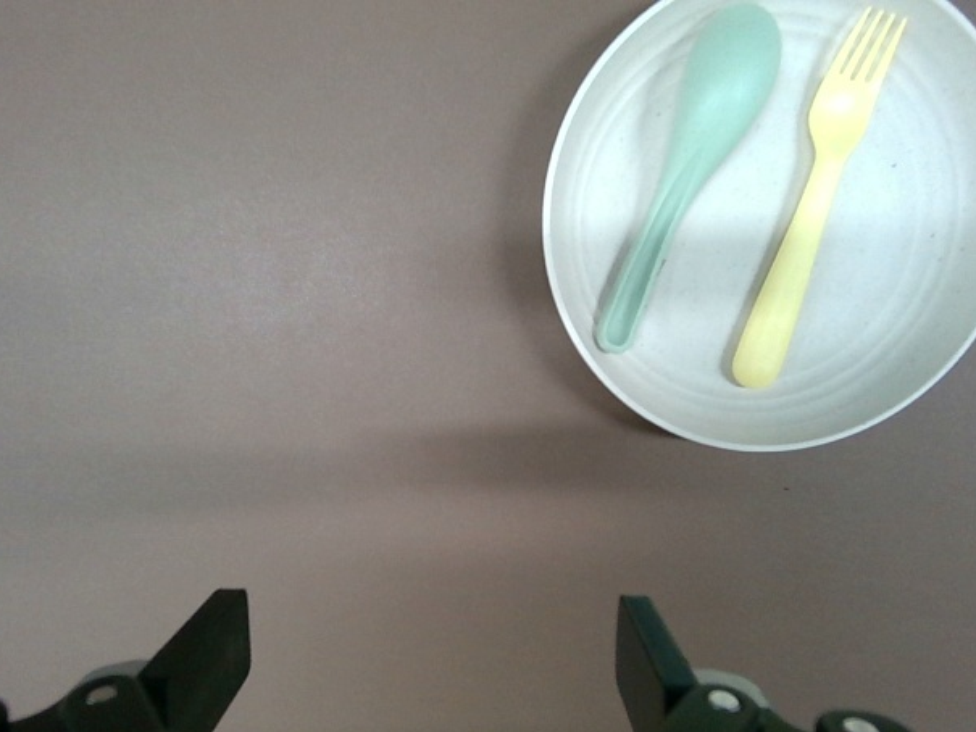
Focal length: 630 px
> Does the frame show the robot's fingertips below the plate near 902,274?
Yes.
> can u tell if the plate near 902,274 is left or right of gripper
It's right for the plate near 902,274.
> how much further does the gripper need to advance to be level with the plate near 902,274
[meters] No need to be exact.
0.13 meters more.
